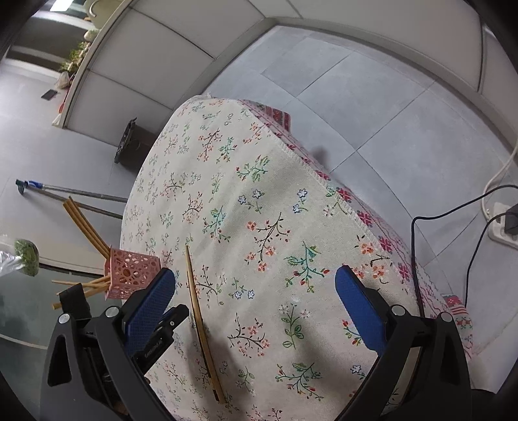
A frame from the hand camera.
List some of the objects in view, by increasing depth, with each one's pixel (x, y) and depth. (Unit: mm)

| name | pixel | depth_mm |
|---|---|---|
| floral tablecloth | [267, 231] | 202 |
| wooden chopstick | [209, 363] | 208 |
| pink plastic basket | [130, 272] | 281 |
| black trash bin | [136, 142] | 893 |

